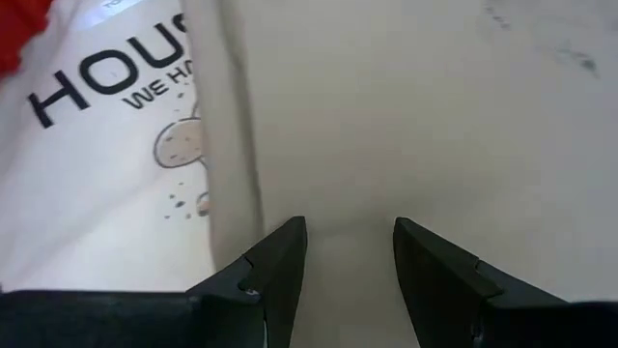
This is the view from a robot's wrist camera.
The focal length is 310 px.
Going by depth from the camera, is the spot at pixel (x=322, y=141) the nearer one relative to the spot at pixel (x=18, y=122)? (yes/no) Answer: yes
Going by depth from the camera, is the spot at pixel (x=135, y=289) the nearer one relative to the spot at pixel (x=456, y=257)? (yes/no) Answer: no
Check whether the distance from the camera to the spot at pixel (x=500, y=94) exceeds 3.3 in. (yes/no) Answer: yes
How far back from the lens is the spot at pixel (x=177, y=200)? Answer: about 5.7 in
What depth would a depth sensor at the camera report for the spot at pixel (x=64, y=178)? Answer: about 5.9 in
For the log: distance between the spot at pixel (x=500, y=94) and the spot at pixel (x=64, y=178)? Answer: about 8.3 in
